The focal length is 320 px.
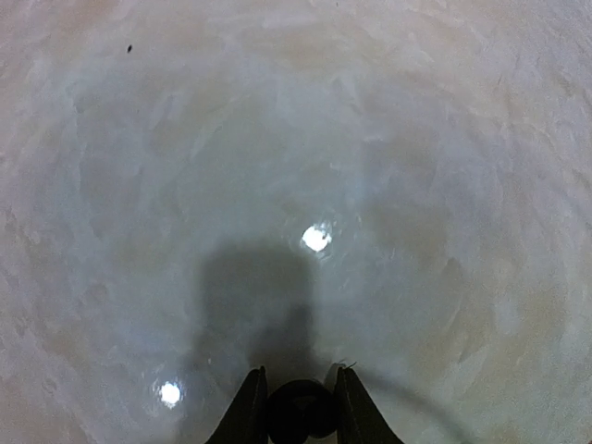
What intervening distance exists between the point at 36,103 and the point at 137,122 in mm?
67

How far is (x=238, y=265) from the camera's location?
10.2cm

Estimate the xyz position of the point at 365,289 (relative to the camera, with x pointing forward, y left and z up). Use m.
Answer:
(0.102, -0.023, -0.023)

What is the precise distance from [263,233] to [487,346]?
96mm

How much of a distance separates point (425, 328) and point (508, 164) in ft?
0.254

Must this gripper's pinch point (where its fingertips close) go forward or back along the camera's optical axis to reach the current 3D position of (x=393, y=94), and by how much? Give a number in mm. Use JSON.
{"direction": "forward", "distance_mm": 21}

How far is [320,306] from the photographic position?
10.1 centimetres

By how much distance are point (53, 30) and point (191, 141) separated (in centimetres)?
12.6

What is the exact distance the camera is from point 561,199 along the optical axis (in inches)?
4.39

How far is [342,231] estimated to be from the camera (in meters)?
0.105

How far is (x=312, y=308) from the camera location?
101 mm

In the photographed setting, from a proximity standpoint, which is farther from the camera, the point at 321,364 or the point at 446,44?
the point at 446,44

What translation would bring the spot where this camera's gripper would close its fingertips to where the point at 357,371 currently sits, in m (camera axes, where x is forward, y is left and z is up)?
(0.005, -0.019, 0.001)

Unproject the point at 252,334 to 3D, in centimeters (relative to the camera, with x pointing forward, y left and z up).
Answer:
(9.9, 1.5, -3.7)

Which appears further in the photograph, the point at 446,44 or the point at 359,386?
the point at 446,44

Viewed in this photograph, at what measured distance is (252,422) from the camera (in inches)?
2.55

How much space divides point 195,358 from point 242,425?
0.132ft

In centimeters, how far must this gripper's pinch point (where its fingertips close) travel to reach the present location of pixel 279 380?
0.8

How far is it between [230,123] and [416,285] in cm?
8.8

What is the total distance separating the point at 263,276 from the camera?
102mm

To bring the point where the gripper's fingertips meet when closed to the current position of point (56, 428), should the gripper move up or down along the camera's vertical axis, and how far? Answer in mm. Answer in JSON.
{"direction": "down", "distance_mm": 37}

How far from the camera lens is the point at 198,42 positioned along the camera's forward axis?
0.378 feet

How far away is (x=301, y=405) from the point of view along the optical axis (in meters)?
0.085

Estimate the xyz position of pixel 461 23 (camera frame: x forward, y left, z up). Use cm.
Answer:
(12.4, -8.3, 10.0)
